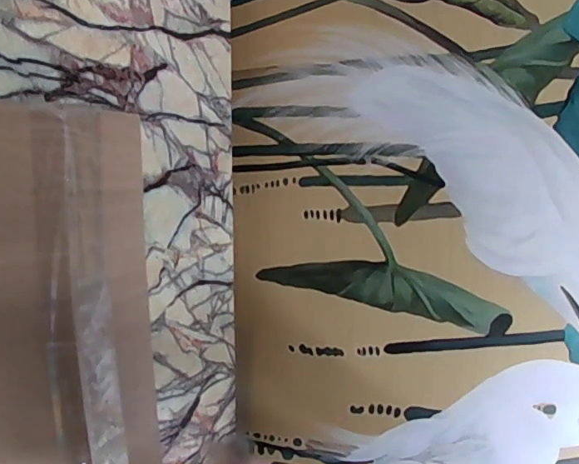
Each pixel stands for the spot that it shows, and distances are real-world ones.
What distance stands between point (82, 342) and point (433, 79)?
0.58 m

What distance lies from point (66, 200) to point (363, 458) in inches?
25.40

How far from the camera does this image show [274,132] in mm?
786

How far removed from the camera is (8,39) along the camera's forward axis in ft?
1.29

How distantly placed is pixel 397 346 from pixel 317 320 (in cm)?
11.9

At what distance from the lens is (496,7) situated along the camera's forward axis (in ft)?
2.15

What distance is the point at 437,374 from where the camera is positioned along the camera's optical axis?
71.2 cm

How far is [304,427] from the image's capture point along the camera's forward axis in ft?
2.58

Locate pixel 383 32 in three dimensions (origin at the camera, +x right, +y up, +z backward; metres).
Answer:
(0.131, 0.270, -0.718)

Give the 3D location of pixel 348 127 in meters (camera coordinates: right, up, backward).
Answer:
(0.081, 0.140, -0.745)

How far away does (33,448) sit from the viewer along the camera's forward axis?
22.9 cm

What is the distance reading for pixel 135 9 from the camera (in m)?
0.54

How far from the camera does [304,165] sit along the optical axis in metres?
0.77

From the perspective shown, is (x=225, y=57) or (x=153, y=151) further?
(x=225, y=57)

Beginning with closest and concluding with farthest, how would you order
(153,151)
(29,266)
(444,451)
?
(29,266) → (153,151) → (444,451)

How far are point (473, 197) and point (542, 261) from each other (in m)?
0.12

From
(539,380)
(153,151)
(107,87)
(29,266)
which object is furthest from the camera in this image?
(539,380)

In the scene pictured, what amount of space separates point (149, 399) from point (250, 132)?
0.55 meters

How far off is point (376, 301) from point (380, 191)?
0.484 ft

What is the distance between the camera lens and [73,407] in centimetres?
25.1

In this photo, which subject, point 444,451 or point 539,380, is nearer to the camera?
point 539,380

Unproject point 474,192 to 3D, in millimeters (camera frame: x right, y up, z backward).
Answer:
(239, 49, -686)

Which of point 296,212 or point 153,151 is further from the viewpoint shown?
point 296,212
